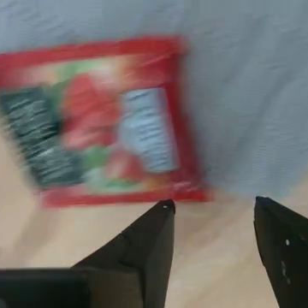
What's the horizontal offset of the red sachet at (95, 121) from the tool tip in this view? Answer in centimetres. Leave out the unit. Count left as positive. 4.6
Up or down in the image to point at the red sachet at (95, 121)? up
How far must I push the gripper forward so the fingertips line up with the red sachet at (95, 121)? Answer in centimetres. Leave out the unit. 1.0
